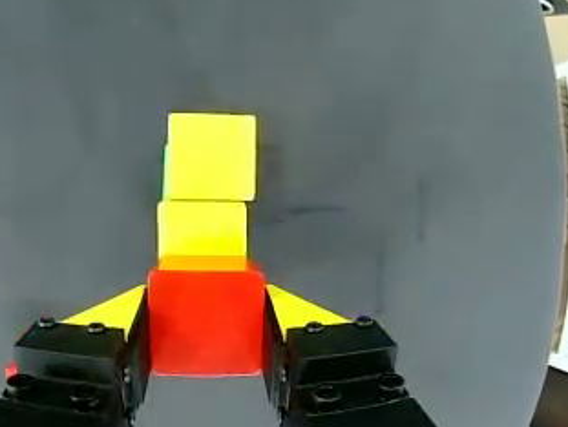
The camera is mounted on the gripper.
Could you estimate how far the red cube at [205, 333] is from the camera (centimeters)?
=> Depth: 11.0 centimeters.
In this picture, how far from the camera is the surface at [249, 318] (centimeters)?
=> 11.2 centimeters from the camera.
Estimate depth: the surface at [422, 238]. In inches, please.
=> Roughly 9.6 inches from the viewpoint.
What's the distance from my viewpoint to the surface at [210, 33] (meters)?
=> Its depth is about 0.206 meters.
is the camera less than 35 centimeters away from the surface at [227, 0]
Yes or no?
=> Yes
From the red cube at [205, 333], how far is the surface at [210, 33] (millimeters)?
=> It comes to 172 millimeters.
